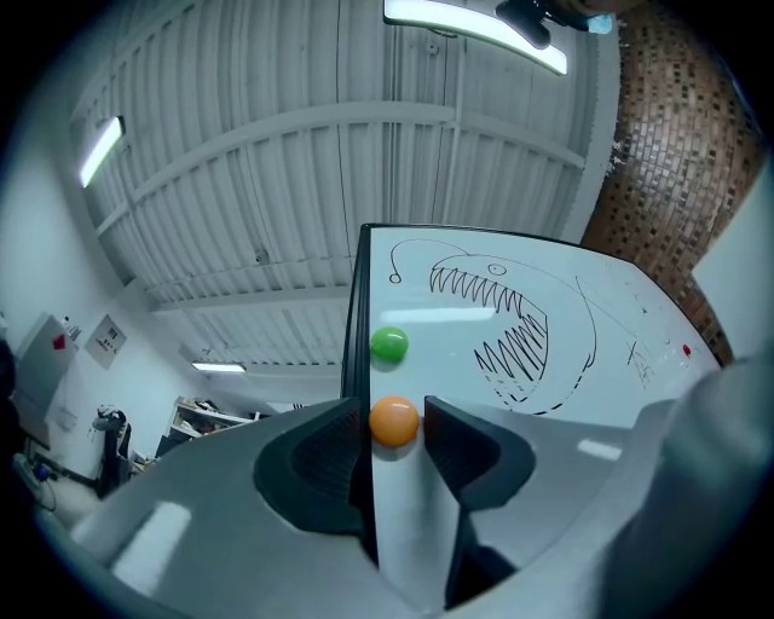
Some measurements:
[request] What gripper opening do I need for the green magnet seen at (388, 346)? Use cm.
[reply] 2.9 cm
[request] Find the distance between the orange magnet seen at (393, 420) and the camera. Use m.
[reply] 0.108 m
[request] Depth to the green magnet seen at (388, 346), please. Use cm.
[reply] 13.7 cm
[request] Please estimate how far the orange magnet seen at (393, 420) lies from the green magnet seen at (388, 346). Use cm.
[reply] 5.3 cm
